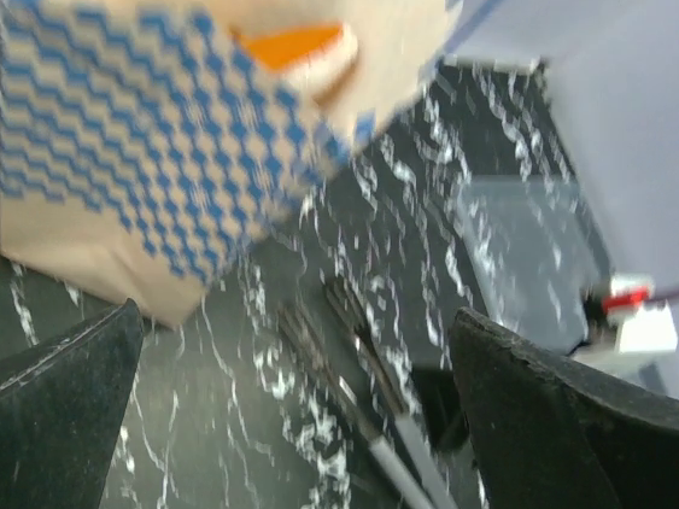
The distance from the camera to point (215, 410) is 0.421 m.
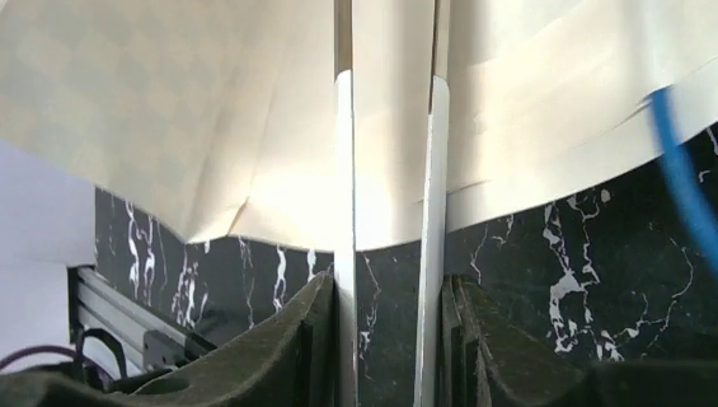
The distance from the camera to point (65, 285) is 0.719 m.
